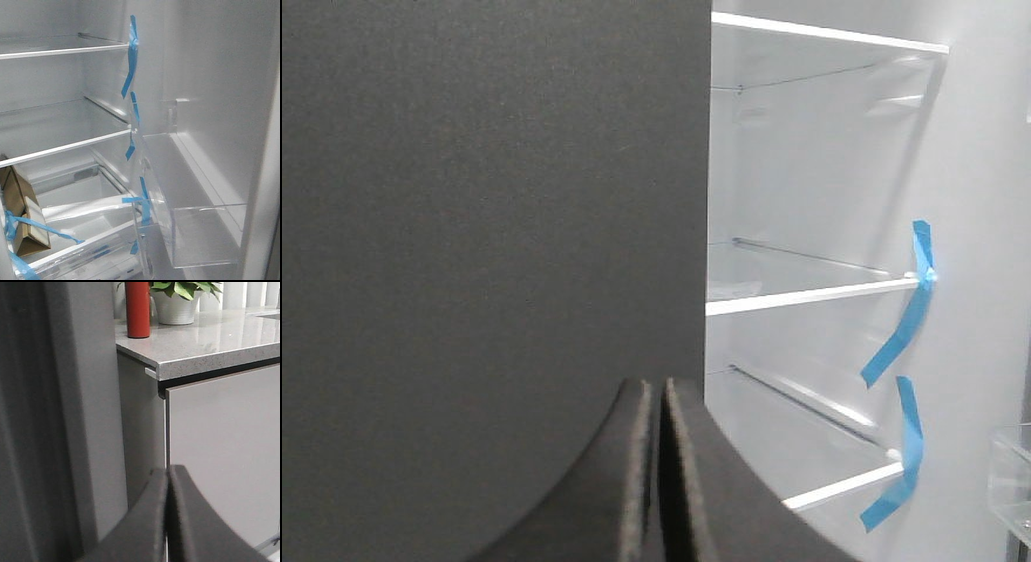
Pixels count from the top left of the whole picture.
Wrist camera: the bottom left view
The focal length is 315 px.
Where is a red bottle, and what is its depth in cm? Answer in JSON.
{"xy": [136, 294], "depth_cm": 95.7}
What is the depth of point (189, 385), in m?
0.793
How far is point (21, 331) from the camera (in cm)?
16.3
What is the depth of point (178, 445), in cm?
82.3
